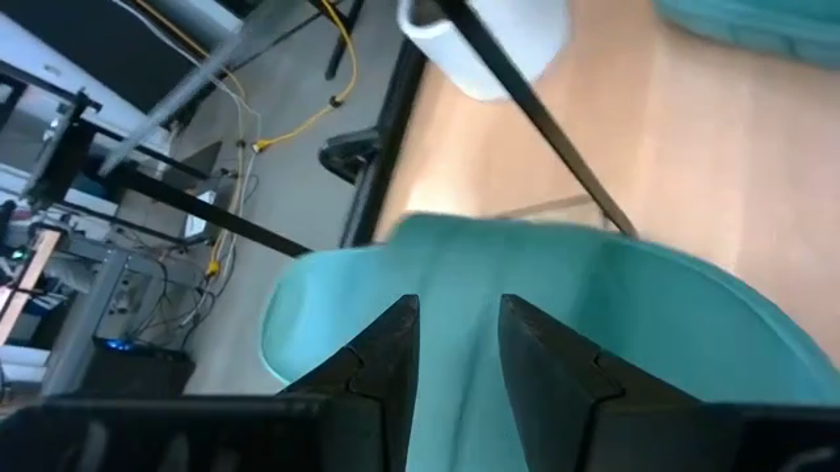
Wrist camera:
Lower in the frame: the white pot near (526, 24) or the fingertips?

the fingertips

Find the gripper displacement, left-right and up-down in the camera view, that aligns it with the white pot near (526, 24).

5.6 centimeters right; 9.4 centimeters up

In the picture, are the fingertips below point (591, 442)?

no

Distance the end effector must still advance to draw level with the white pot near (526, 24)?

20.7 centimeters

